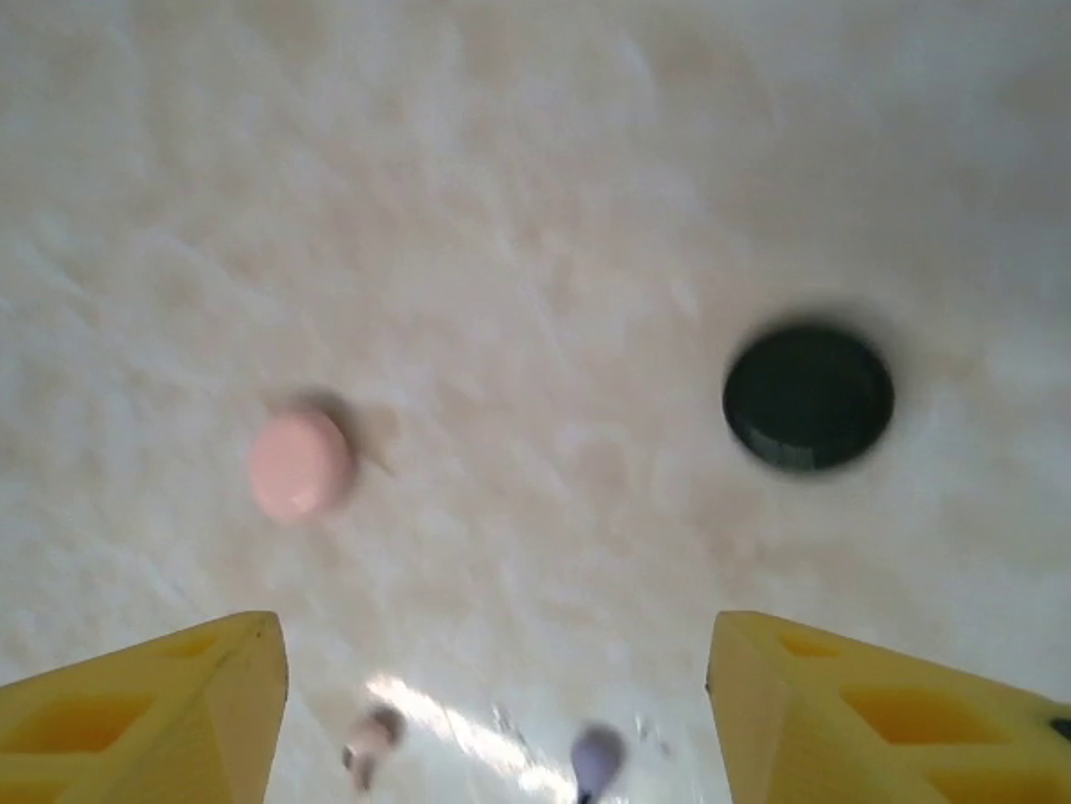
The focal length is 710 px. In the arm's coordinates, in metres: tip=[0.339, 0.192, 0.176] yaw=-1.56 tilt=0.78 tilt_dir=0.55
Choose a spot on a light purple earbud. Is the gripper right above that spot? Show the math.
Light purple earbud: at (598, 750)
Going straight down, the gripper lands at: (717, 568)
Error right in the image ≈ -0.044 m
Error up in the image ≈ -0.062 m
Image right, in the arm's axes = (cos(yaw), sin(yaw)) = (cos(-1.56), sin(-1.56)) = (0.011, -1.000)
Image up, in the arm's axes = (-sin(yaw), cos(yaw)) = (1.000, 0.011)
Move = error right × image right + error up × image up = -0.044 × (0.011, -1.000) + (-0.062) × (1.000, 0.011) = (-0.062, 0.043) m
Goal = tip + move = (0.339, 0.192) + (-0.062, 0.043) = (0.277, 0.235) m
Distance to move = √((-0.062)² + 0.043²) = 0.075 m
Lined up (within 0.02 m)? 0.075 ≥ 0.02, so no
